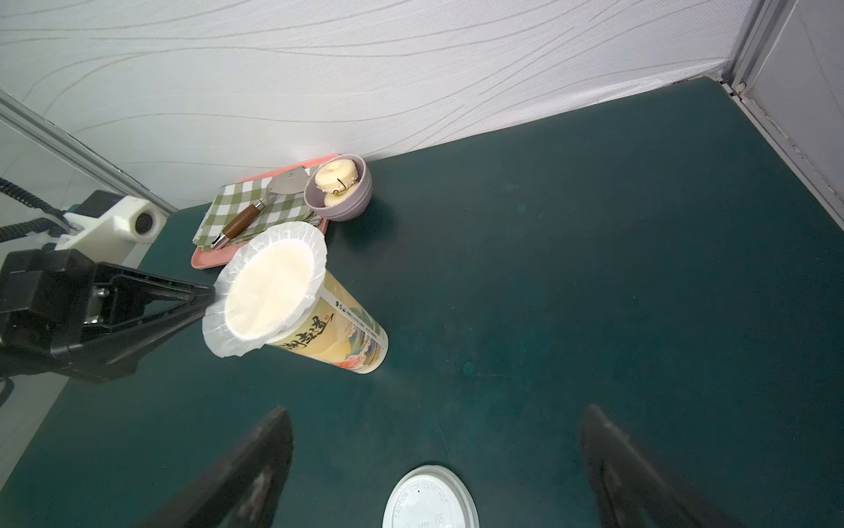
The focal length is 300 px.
[INFO] the white plastic lid at x=432, y=501 distance from fingertips: 24.4 cm
